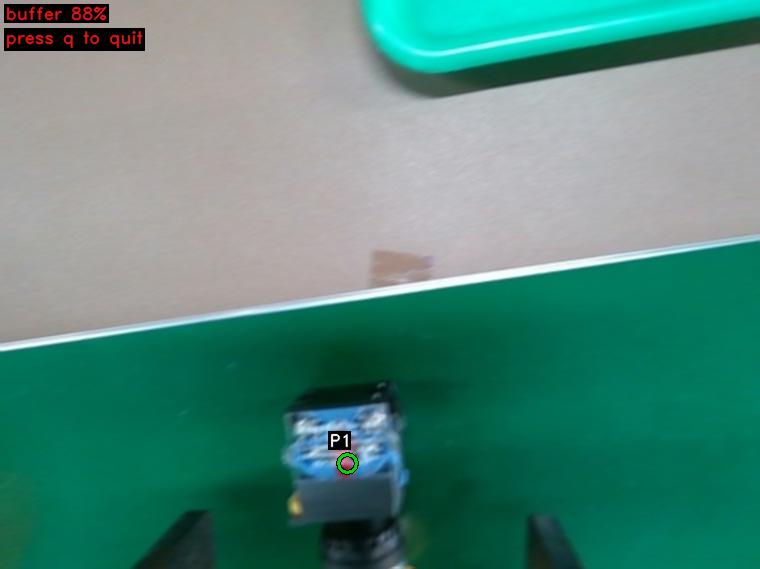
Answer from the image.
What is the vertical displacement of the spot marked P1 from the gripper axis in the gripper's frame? 23 millimeters up
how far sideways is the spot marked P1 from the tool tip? 7 millimeters to the left
